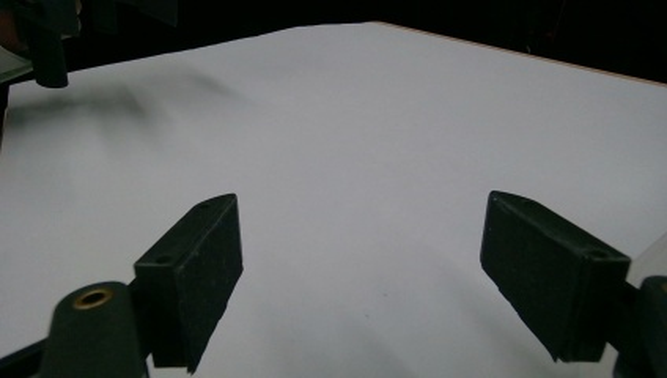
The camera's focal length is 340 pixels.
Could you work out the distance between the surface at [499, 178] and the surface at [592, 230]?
roughly 5.7 centimeters
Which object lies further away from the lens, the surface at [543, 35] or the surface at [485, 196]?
the surface at [543, 35]
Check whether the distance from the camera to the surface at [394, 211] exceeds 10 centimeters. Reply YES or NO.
YES
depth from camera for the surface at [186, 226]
roughly 7.8 centimeters
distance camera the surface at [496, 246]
roughly 9.3 centimeters
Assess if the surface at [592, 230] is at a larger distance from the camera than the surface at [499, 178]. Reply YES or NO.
NO
